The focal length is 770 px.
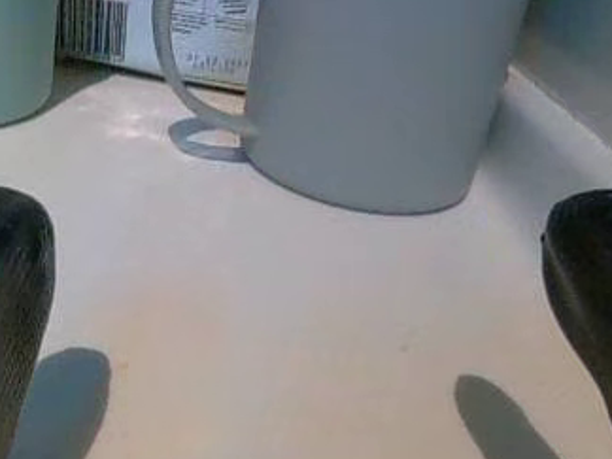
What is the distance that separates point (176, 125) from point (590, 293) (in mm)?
192

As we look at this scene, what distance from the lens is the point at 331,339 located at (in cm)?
16.4

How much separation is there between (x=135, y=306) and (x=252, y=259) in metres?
0.04

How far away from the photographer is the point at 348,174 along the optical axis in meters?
0.22

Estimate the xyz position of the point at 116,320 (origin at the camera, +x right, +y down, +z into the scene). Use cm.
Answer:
(-3.9, 1.9, 15.5)

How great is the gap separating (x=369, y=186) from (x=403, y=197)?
0.01 m

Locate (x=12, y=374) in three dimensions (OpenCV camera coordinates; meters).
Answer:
(-0.033, 0.017, 0.086)

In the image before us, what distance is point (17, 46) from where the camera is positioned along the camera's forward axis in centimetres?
22.5

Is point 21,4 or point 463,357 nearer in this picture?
point 463,357

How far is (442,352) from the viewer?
16.6cm

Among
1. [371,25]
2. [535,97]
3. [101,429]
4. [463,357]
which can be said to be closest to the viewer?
[101,429]

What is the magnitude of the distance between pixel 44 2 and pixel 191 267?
10.9 cm

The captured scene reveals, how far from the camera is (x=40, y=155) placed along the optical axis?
0.22 meters

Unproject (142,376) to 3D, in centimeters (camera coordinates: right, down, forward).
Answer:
(-3.0, 2.7, 14.2)

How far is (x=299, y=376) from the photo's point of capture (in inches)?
5.93

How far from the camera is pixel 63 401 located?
13.2 cm

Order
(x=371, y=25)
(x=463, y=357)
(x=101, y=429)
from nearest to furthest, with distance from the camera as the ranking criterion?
(x=101, y=429) → (x=463, y=357) → (x=371, y=25)

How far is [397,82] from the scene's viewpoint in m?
0.21

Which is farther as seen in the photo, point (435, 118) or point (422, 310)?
point (435, 118)

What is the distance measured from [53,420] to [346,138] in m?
0.12

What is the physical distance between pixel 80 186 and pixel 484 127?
0.12 m

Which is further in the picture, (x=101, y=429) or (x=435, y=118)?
(x=435, y=118)

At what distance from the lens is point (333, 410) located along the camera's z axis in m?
0.14
